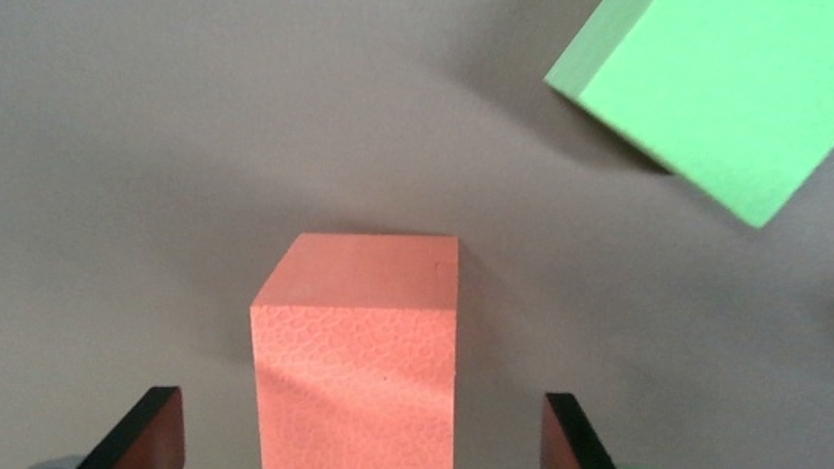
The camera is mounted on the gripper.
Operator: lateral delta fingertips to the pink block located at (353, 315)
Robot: 0.3 centimeters left.
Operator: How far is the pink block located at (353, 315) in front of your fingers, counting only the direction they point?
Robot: 0.9 centimeters.
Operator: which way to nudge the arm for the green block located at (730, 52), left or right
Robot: Right.
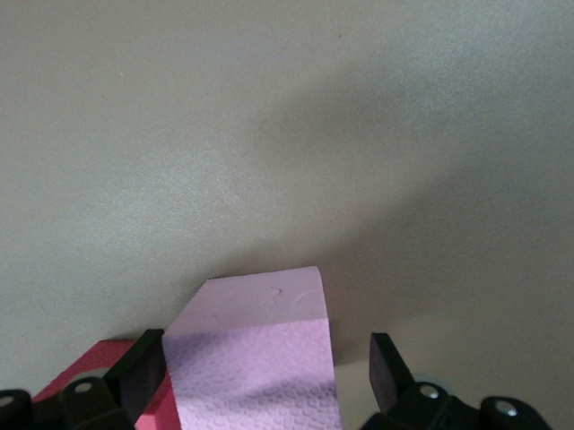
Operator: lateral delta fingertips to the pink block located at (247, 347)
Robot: 0.4 centimeters left.
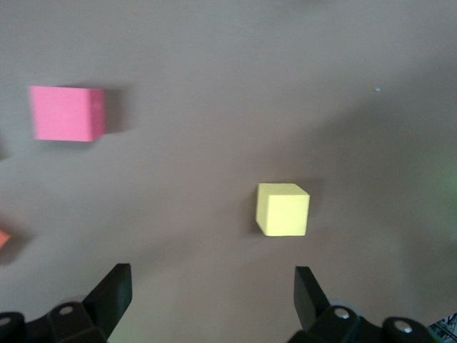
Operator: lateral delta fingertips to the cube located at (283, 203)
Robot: 8.3 centimeters right.
